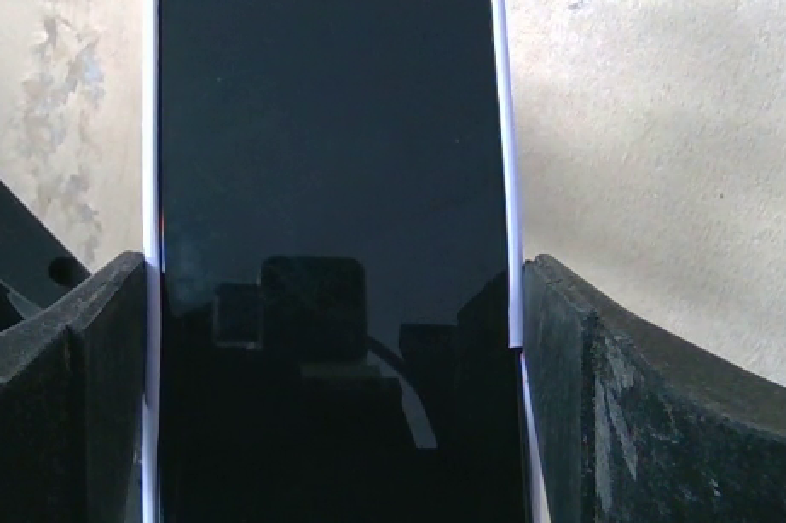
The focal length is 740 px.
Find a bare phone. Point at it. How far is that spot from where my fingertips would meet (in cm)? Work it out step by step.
Where the fingertips would meet: at (339, 272), depth ≈ 15.0 cm
Bare phone: at (336, 448), depth ≈ 13.7 cm
Forward = object depth - fingertip depth = 13.7 - 15.0 = -1.3 cm
Right of the fingertips ≈ 0.0 cm
Down from the fingertips ≈ 3.2 cm
Total distance = √(forward² + right² + down²) = √((-1.3)² + 0.0² + 3.2²) = 3.5 cm
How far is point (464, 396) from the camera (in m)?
0.139
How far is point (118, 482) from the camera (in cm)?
11.8
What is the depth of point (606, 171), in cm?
23.7
